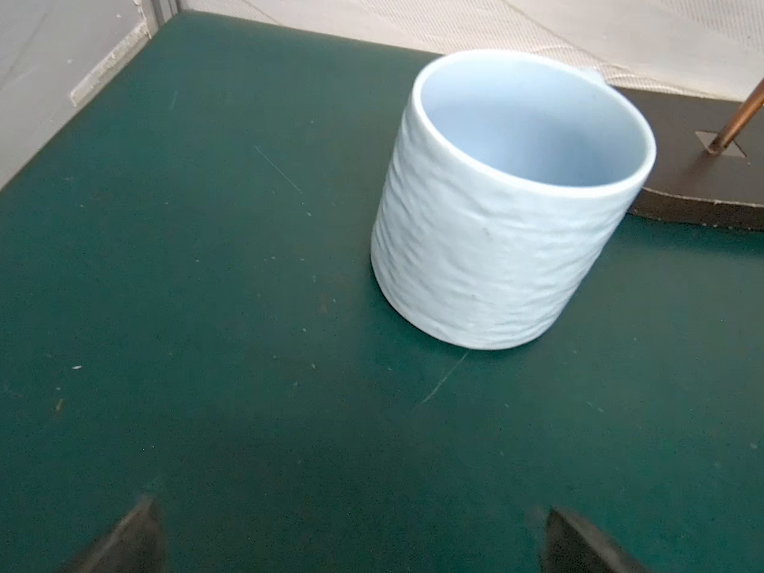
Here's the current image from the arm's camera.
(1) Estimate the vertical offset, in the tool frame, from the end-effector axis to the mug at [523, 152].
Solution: Target offset 62 mm up.
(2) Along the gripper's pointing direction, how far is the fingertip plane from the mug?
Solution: Roughly 146 mm ahead of the tips.
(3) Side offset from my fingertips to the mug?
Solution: Looks like 82 mm to the right.
